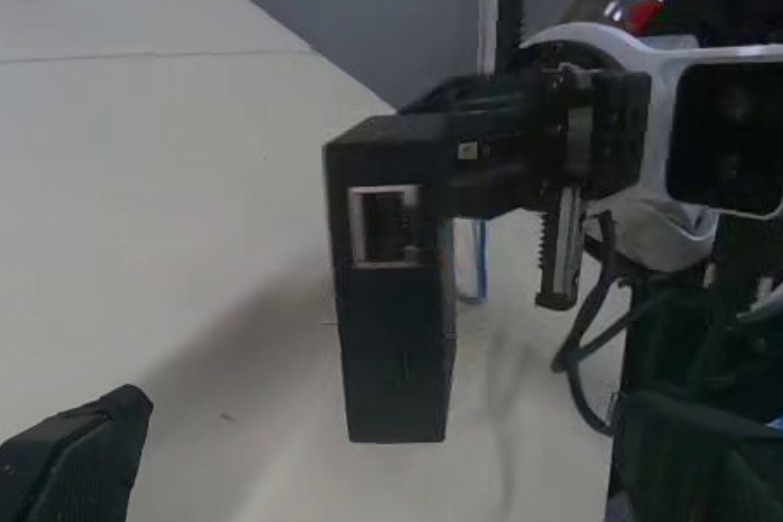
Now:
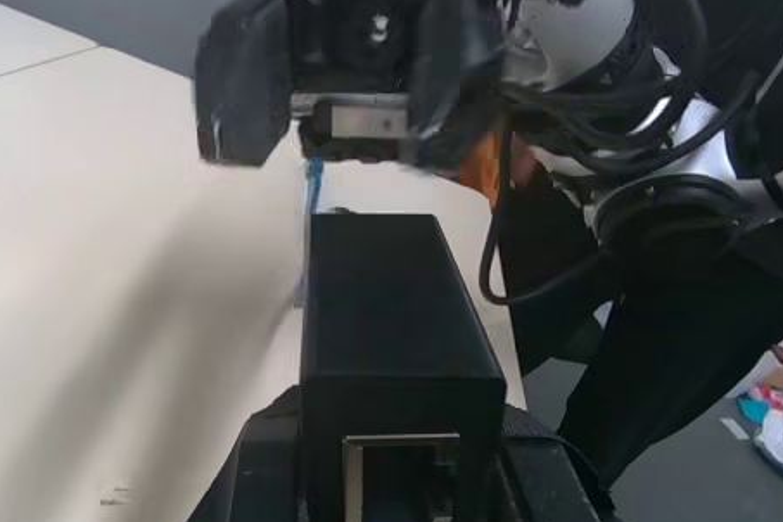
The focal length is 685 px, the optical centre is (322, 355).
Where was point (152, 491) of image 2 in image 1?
[257, 419]
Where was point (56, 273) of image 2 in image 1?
[229, 225]
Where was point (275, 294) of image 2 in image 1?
hidden
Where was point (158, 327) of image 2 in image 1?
[298, 295]
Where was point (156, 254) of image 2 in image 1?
[313, 237]
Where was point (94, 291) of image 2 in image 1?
[255, 249]
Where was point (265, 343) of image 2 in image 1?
hidden
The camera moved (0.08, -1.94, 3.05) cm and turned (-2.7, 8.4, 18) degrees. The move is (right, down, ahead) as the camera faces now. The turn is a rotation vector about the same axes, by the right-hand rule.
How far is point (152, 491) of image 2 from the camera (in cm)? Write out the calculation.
Same point in image 1: (257, 419)
Lens distortion: small
Corrected for the turn = (257, 419) rotated by (2.7, -8.4, -18) degrees = (174, 421)
Disparity in y = 421 - 491 = -70 px
Pixels from centre = 421 - 355 = 66 px
Depth = (focal length · move down - pixels from centre · move ahead) / disparity = (685 · (-1.94) - 66 · 3.05) / (-70) = (-1328.9 - 201.3) / (-70) = -1530.2 / (-70) = 21.9 cm
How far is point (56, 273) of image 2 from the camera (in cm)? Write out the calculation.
Same point in image 1: (229, 225)
Lens distortion: small
Corrected for the turn = (229, 225) rotated by (2.7, -8.4, -18) degrees = (81, 239)
Disparity in y = 239 - 273 = -34 px
Pixels from centre = 239 - 355 = -116 px
Depth = (focal length · move down - pixels from centre · move ahead) / disparity = (685 · (-1.94) - (-116) · 3.05) / (-34) = (-1328.9 - (-353.8)) / (-34) = -975.1 / (-34) = 28.7 cm
